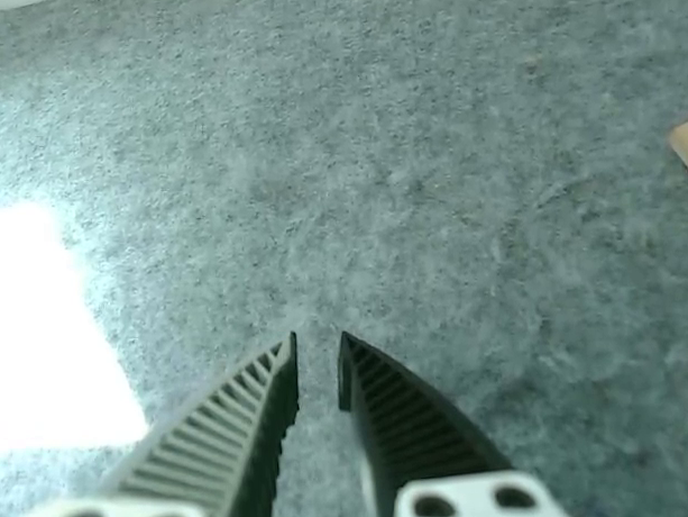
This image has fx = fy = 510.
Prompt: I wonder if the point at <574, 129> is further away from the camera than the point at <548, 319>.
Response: Yes.

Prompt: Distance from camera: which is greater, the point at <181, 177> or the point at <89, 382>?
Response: Looks like the point at <181, 177>.

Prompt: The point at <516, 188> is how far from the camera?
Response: I'd estimate 7.3 inches.

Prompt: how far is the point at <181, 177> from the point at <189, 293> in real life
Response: About 2.4 inches apart.

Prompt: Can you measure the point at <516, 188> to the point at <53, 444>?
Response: Just about 7.6 inches.

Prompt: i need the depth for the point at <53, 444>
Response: The point at <53, 444> sits about 7.3 inches away.

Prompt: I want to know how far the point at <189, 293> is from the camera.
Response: Maybe 7.9 inches.

